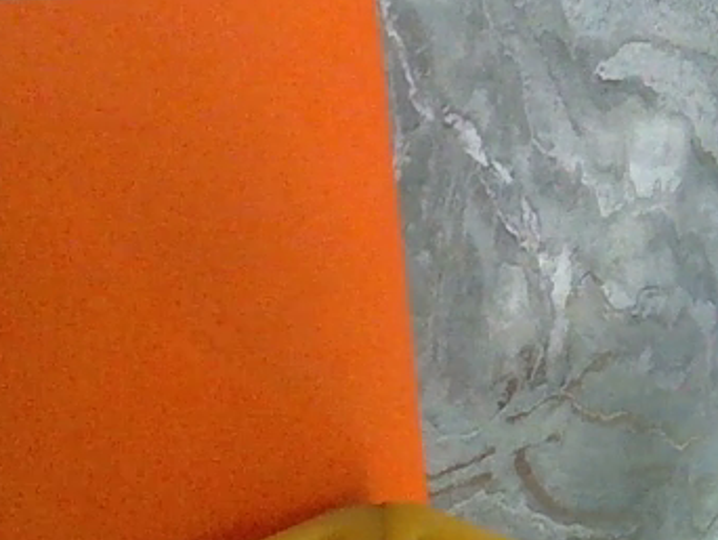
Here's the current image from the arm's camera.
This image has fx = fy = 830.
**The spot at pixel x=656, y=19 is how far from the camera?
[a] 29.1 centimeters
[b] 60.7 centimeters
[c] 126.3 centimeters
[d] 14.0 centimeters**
[d] 14.0 centimeters

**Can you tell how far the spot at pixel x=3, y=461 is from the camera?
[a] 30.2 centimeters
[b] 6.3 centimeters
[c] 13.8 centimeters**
[b] 6.3 centimeters

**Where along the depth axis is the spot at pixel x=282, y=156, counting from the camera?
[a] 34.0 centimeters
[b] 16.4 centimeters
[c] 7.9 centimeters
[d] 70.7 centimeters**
[c] 7.9 centimeters

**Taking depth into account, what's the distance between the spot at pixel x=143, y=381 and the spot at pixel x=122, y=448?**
0.6 centimeters.

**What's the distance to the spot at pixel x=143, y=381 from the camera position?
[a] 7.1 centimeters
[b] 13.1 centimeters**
[a] 7.1 centimeters

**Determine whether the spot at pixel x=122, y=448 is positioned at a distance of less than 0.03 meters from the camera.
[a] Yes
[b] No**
[b] No

